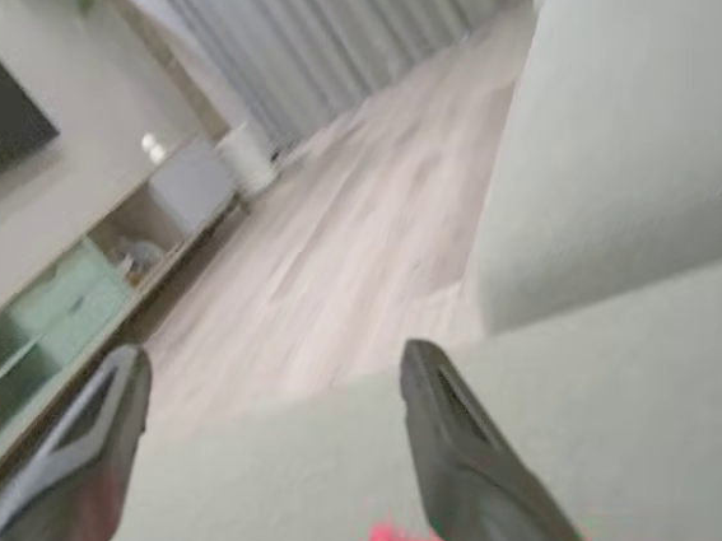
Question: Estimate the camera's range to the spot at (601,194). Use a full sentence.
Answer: From the viewpoint of this photo, the spot at (601,194) is 0.508 m away.

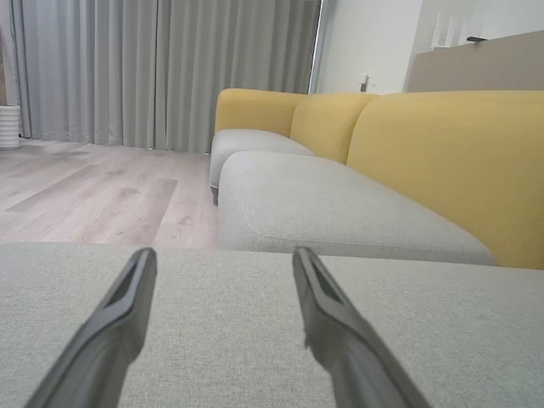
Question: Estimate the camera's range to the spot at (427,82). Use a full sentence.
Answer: From the viewpoint of this photo, the spot at (427,82) is 1.732 m away.

